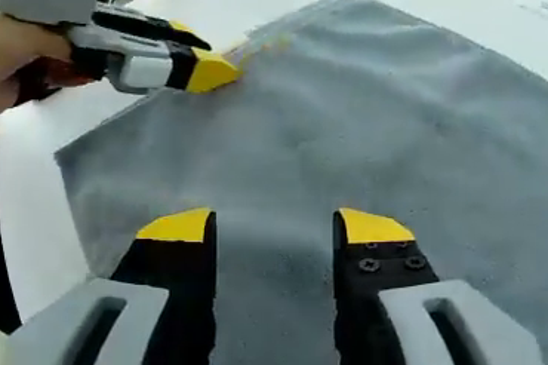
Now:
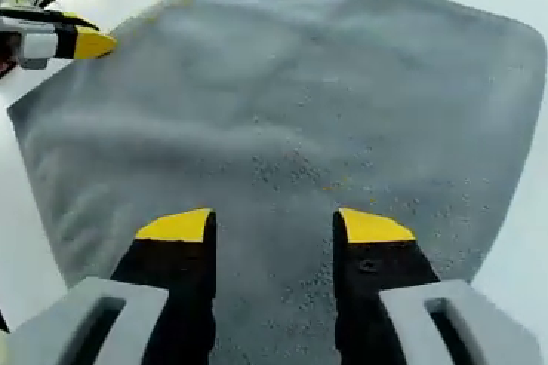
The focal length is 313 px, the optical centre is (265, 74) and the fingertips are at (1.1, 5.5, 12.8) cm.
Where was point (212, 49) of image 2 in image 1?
[314, 119]
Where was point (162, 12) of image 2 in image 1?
[249, 57]
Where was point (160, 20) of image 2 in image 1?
[247, 67]
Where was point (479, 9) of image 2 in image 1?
out of view
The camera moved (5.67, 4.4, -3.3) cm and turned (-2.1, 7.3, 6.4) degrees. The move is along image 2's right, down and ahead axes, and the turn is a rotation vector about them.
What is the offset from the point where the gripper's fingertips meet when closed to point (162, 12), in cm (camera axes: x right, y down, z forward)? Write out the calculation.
In image 1: (249, 57)
Lens distortion: too large to triangulate
Estimated depth ≈ 32.4 cm
Right of the camera ≈ -11.3 cm
Down from the camera ≈ -6.7 cm
Offset = (right, down, depth) − fingertips = (-11.3, -6.7, 32.4) − (1.1, 5.5, 12.8) = (-12.4, -12.2, 19.6) cm
Between the fingers? no
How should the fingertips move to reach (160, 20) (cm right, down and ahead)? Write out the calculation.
In image 1: (247, 67)
Lens distortion: too large to triangulate
Estimated depth ≈ 31.3 cm
Right of the camera ≈ -11.1 cm
Down from the camera ≈ -5.7 cm
Offset = (right, down, depth) − fingertips = (-11.1, -5.7, 31.3) − (1.1, 5.5, 12.8) = (-12.2, -11.2, 18.5) cm
Between the fingers? no
